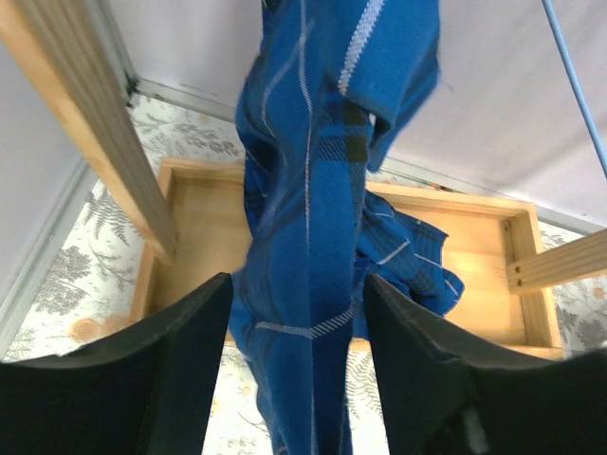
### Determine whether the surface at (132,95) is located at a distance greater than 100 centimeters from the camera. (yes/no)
No

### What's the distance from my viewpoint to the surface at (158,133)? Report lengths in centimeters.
About 56.5 centimeters

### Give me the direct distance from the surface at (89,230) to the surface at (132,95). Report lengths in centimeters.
About 23.3 centimeters

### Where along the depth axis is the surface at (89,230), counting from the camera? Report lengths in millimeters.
About 498 millimeters

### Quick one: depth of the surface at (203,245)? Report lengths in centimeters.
About 51.5 centimeters

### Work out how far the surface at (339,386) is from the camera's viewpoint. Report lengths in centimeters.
About 12.1 centimeters

